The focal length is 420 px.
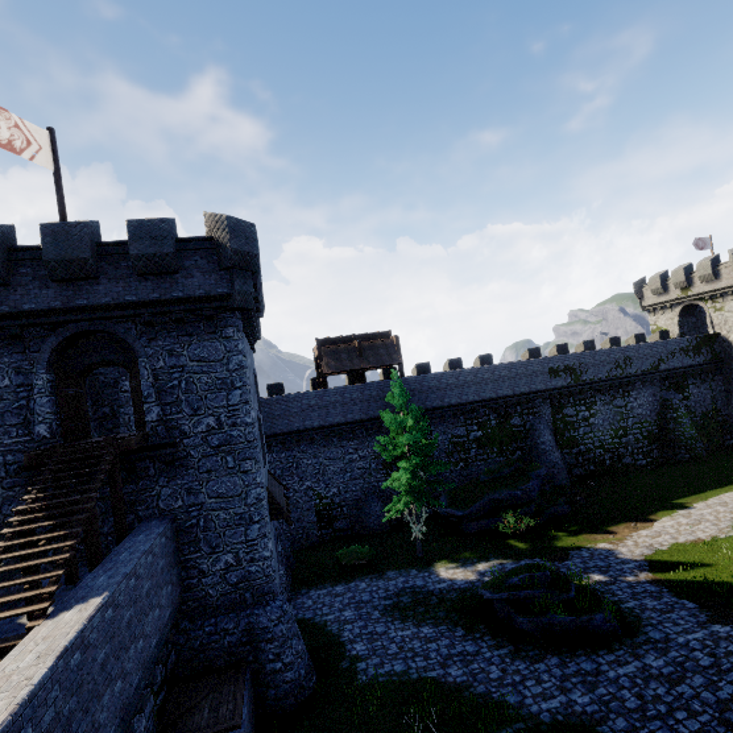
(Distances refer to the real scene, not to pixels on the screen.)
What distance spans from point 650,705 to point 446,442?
69.1ft

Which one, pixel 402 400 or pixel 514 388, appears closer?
pixel 402 400

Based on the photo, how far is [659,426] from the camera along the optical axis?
36.6m

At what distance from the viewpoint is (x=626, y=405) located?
118ft

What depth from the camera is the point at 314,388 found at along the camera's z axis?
34.0 m

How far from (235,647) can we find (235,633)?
44 cm

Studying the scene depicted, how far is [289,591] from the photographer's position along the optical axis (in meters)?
22.4

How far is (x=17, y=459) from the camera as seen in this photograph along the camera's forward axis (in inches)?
552

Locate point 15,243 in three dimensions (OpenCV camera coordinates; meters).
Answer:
(-11.80, -4.12, 14.48)

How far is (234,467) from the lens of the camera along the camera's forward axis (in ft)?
50.6

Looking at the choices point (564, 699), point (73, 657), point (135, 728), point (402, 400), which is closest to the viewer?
point (73, 657)

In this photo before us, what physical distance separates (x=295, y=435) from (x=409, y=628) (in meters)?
15.0

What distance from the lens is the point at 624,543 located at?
21742mm

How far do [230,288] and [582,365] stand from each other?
98.5ft

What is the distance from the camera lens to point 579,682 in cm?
1276

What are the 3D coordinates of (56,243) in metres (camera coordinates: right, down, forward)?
(-9.94, -3.93, 13.78)

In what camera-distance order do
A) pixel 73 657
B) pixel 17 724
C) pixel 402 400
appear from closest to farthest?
pixel 17 724 < pixel 73 657 < pixel 402 400

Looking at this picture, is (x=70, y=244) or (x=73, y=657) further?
(x=70, y=244)

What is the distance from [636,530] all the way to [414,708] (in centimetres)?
1720

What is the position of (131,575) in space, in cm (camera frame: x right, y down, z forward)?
(-568, 507, 1027)

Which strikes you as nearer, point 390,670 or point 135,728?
point 135,728

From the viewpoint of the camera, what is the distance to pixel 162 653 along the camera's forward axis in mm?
12788

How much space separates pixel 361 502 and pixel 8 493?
20908 millimetres
